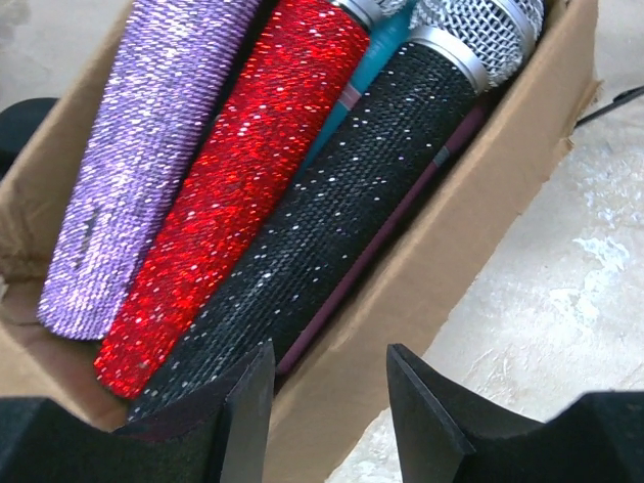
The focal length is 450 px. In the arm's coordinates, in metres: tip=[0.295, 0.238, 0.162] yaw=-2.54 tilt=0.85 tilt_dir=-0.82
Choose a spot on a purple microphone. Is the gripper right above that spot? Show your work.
Purple microphone: at (186, 32)
Where the gripper would land: (339, 344)
Offset right in the picture: about -0.053 m
Offset up in the picture: about 0.116 m
Picture right, in the arm's axes = (cos(yaw), sin(yaw)) = (cos(-2.54), sin(-2.54)) = (-0.824, -0.566)
Picture up, in the arm's axes = (-sin(yaw), cos(yaw)) = (0.566, -0.824)
Move = offset right * picture right + offset up * picture up = -0.053 * (-0.824, -0.566) + 0.116 * (0.566, -0.824) = (0.109, -0.066) m
Goal = tip + move = (0.295, 0.238) + (0.109, -0.066) = (0.404, 0.172) m
Length of the move = sqrt(0.109^2 + (-0.066)^2) = 0.127 m
Lined up (within 0.02 m)? 0.127 >= 0.02, so no
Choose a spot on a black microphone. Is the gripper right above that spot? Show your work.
Black microphone: at (468, 47)
Where the gripper would land: (339, 344)
Offset right in the picture: about 0.050 m
Offset up in the picture: about 0.108 m
Picture right, in the arm's axes = (cos(yaw), sin(yaw)) = (cos(-2.54), sin(-2.54)) = (-0.824, -0.566)
Picture up, in the arm's axes = (-sin(yaw), cos(yaw)) = (0.566, -0.824)
Move = offset right * picture right + offset up * picture up = 0.050 * (-0.824, -0.566) + 0.108 * (0.566, -0.824) = (0.020, -0.117) m
Goal = tip + move = (0.295, 0.238) + (0.020, -0.117) = (0.315, 0.121) m
Length of the move = sqrt(0.020^2 + (-0.117)^2) = 0.119 m
Lined up (within 0.02 m)? 0.119 >= 0.02, so no
